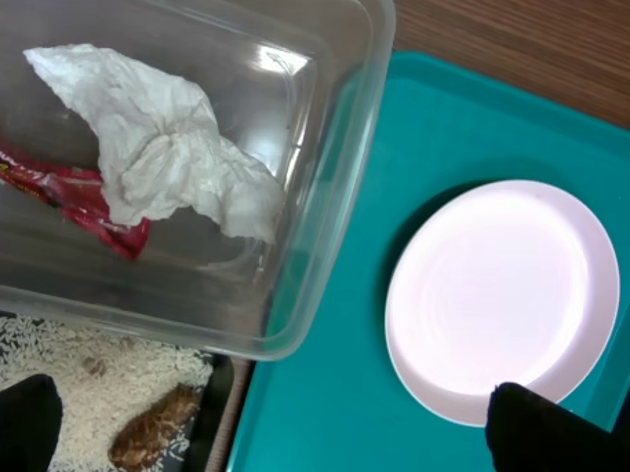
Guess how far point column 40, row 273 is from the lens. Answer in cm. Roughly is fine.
28 centimeters
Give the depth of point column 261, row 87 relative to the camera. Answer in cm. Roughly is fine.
30 centimeters
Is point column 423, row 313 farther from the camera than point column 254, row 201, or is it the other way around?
point column 423, row 313
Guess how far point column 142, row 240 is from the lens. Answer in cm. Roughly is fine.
27 centimeters
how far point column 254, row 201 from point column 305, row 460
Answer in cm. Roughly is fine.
21 centimeters
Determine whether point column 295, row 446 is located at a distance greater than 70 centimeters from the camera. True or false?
false
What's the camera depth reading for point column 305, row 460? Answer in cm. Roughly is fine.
34 centimeters
